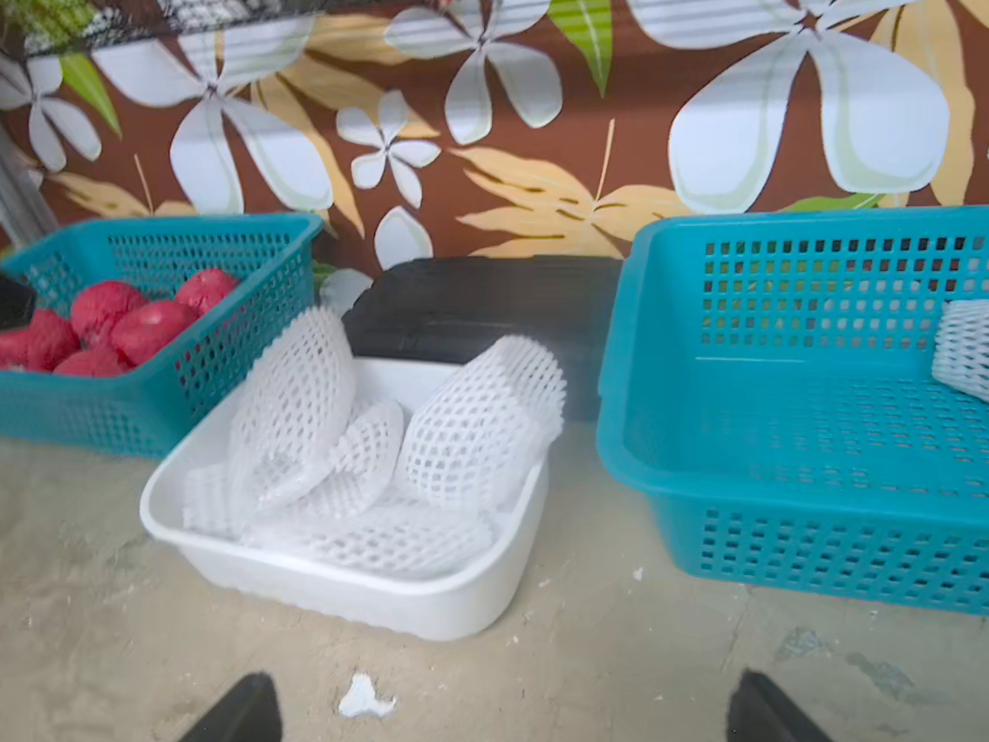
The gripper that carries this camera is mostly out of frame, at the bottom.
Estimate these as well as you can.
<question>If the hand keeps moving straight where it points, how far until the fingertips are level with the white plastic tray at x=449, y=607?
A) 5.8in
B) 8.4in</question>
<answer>A</answer>
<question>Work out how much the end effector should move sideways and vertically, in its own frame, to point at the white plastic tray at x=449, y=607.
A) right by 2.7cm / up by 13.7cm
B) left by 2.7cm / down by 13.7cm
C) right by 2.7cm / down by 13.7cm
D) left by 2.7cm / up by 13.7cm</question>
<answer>B</answer>
